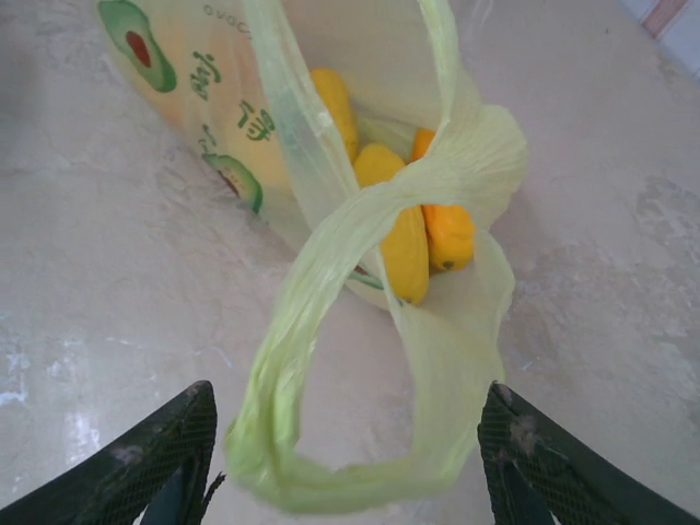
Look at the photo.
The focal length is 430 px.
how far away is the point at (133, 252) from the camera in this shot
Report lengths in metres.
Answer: I'd estimate 0.312 metres.
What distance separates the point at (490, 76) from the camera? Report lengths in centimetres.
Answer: 45.0 centimetres.
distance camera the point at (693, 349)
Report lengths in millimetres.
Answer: Looks like 326 millimetres.
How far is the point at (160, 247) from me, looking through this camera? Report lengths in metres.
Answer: I'd say 0.316 metres.
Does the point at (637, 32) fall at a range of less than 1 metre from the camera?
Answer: yes
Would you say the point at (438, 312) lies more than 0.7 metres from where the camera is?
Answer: no
